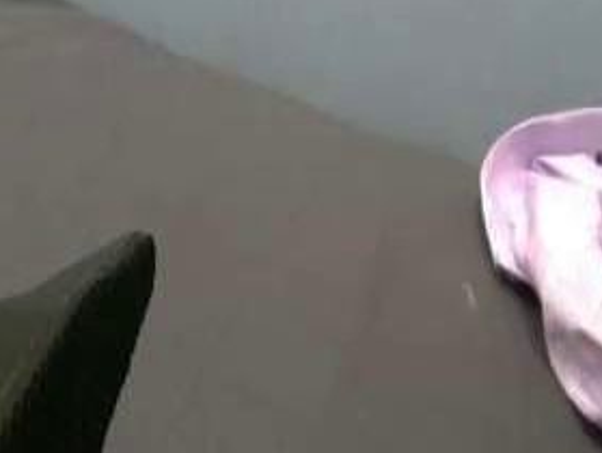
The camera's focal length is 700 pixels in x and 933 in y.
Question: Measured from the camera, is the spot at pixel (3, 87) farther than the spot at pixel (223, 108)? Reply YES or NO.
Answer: NO.

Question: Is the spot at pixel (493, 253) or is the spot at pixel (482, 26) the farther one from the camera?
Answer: The spot at pixel (482, 26).

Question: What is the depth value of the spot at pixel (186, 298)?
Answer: 0.399 m.

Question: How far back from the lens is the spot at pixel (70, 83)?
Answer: 0.591 m.

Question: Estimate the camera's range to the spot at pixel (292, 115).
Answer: 0.678 m.

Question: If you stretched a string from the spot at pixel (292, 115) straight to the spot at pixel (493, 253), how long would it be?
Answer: 0.234 m.

